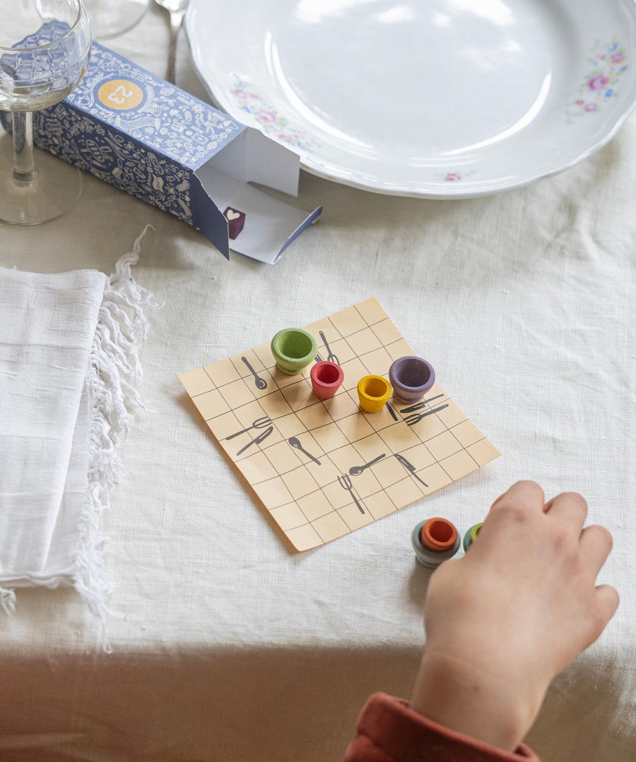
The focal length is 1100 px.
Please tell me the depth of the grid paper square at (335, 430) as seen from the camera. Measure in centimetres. about 49.8 centimetres
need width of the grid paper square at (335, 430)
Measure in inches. about 4.5 inches
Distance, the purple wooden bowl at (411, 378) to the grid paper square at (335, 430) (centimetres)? about 4.5 centimetres
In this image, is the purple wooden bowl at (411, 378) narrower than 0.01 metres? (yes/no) no
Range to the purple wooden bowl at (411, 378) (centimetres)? about 51.1 centimetres
